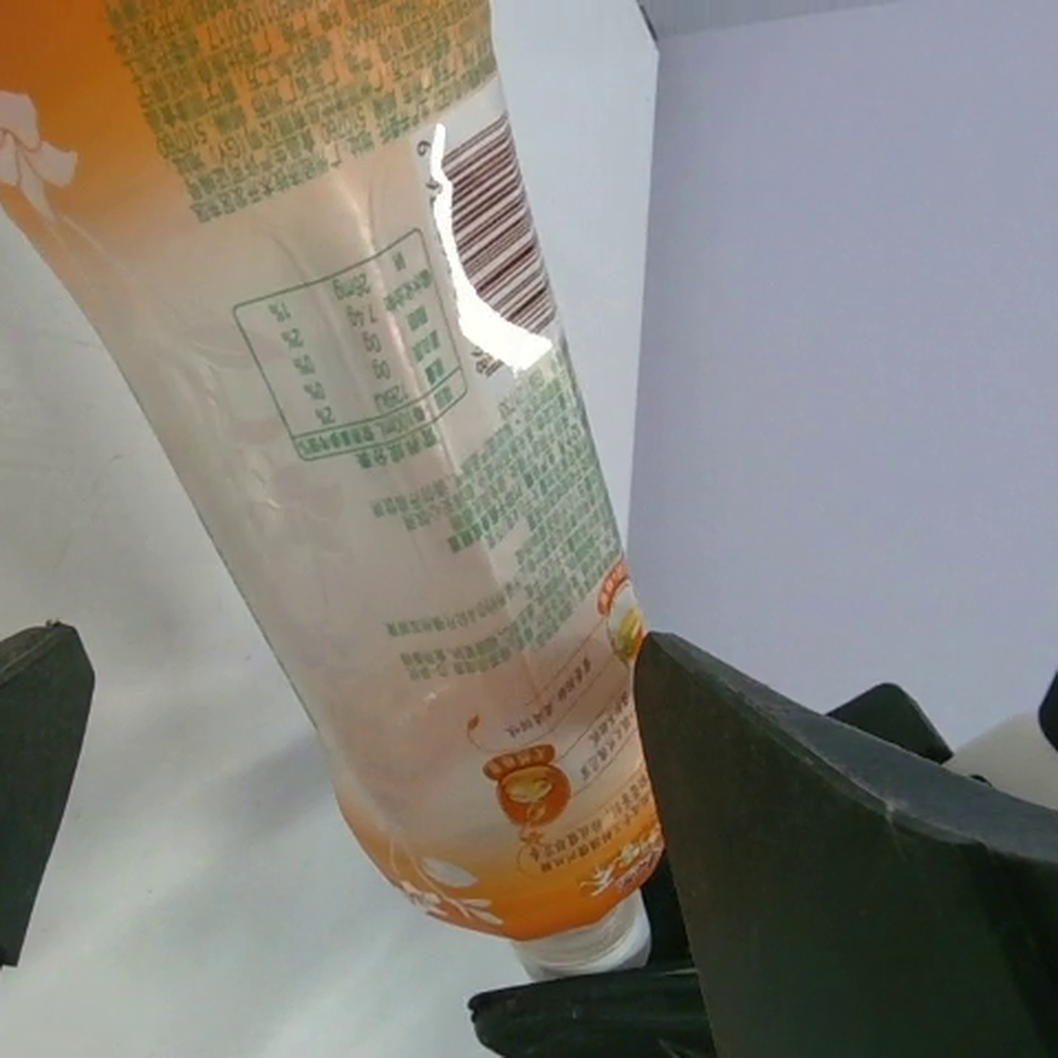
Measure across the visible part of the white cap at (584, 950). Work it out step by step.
True span ≈ 2.8 cm
Endpoints: (529, 973), (648, 925)
Span in the image = sqrt((648 - 529)^2 + (973 - 925)^2) = 128 px
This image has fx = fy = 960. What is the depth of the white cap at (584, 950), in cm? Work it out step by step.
Depth = focal length * true span / span in the image = 960 * 2.8 / 128 = 21.0 cm
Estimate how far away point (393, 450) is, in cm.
11.9
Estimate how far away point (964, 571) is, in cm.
64.5
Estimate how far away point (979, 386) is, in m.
0.650
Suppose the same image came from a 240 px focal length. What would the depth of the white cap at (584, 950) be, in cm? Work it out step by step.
Depth = focal length * true span / span in the image = 240 * 2.8 / 128 = 5.2 cm
